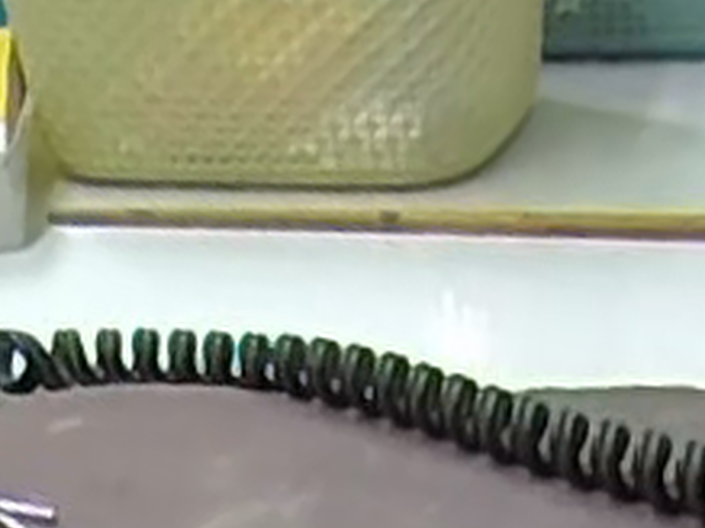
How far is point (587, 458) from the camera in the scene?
14.49 inches

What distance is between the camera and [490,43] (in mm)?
521

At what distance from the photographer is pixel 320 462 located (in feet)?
1.264

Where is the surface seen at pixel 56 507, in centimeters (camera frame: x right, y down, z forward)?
(-6.2, 5.1, 37.3)

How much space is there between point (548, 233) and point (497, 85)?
61 millimetres

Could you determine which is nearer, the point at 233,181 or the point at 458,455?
the point at 458,455

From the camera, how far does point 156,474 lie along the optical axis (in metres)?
0.378

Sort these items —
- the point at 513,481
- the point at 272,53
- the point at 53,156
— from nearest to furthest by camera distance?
the point at 513,481 → the point at 272,53 → the point at 53,156

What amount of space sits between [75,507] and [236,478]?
0.034m

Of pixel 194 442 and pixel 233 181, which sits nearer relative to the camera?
pixel 194 442

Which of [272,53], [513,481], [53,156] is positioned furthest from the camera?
[53,156]

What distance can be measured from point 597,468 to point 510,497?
1.8cm

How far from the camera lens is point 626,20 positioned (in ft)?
2.048

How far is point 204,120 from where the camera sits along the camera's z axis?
0.528 meters

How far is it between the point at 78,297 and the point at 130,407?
12.0 centimetres

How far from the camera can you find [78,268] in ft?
1.717

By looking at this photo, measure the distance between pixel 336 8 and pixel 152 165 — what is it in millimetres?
85

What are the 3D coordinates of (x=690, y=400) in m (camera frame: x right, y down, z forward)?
(0.072, 0.029, 0.389)

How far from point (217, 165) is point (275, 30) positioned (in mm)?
52

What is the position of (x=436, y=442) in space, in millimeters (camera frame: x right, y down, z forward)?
(18, 38, 382)

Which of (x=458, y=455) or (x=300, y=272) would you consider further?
(x=300, y=272)

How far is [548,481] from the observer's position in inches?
14.32

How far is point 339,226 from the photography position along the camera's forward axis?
503 mm
